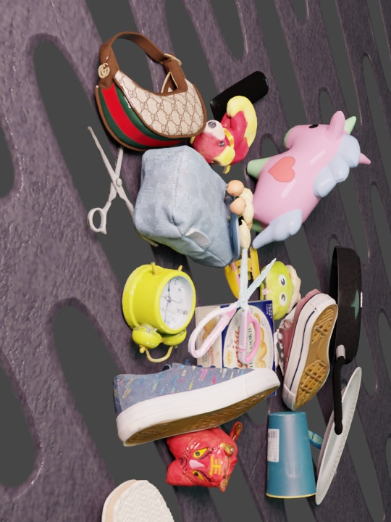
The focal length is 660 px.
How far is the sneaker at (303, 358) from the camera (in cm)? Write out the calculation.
Edges: (313, 289), (296, 410)
True span across the view ≈ 18.8 cm
Span in the image = √((313 − 296)² + (410 − 289)²) = 122 px
Distance from the camera = focal length × true span ÷ span in the image = 660 × 18.8 ÷ 122 = 101.7 cm
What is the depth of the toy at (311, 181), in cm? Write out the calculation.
Edges: (252, 246), (366, 155)
True span across the view ≈ 21.5 cm
Span in the image = √((366 − 252)² + (246 − 155)²) = 146 px
Distance from the camera = focal length × true span ÷ span in the image = 660 × 21.5 ÷ 146 = 97.2 cm
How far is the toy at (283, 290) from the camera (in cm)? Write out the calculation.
Edges: (278, 260), (278, 320)
True span across the view ≈ 9.5 cm
Span in the image = 320 − 260 = 60 px
Distance from the camera = focal length × true span ÷ span in the image = 660 × 9.5 ÷ 60 = 104.5 cm
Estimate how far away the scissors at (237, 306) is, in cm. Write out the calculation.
Edges: (242, 249), (205, 354)
True span across the view ≈ 14.2 cm
Span in the image = √((242 − 205)² + (354 − 249)²) = 111 px
Distance from the camera = focal length × true span ÷ span in the image = 660 × 14.2 ÷ 111 = 84.4 cm
